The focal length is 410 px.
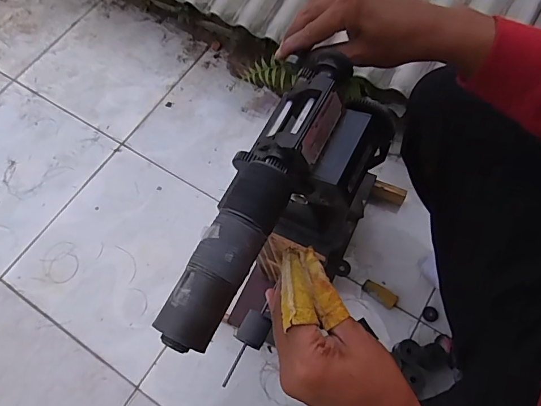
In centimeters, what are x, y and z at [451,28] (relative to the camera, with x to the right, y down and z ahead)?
(17.5, -16.8, 38.8)

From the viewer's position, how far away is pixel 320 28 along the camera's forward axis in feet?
1.345

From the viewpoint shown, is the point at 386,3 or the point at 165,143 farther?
the point at 165,143

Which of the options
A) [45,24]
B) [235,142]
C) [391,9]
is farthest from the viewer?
[45,24]

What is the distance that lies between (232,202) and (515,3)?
2.837 feet

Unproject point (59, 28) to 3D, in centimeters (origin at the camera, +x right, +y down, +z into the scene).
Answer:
(-61.3, -50.6, 120.4)

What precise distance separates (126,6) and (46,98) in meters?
0.371

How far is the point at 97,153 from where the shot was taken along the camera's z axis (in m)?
1.016

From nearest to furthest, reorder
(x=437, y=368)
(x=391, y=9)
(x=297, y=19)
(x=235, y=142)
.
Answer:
(x=391, y=9), (x=297, y=19), (x=437, y=368), (x=235, y=142)

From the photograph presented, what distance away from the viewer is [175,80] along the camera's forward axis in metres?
1.099

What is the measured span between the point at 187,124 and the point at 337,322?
0.816m

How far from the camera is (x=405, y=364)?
0.734 metres

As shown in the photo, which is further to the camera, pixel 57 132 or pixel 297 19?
pixel 57 132

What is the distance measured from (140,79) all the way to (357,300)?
2.605 feet

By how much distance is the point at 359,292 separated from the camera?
83.4 centimetres

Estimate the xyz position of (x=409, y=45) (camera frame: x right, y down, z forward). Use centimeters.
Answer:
(13.7, -15.5, 39.7)

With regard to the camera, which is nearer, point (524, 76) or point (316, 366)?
point (316, 366)

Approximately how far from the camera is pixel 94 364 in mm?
816

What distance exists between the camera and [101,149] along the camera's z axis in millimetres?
1019

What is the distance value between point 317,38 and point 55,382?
2.616 feet

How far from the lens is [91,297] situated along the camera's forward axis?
0.870 meters

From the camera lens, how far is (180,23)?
115.6 centimetres

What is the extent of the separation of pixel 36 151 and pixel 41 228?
0.721 feet
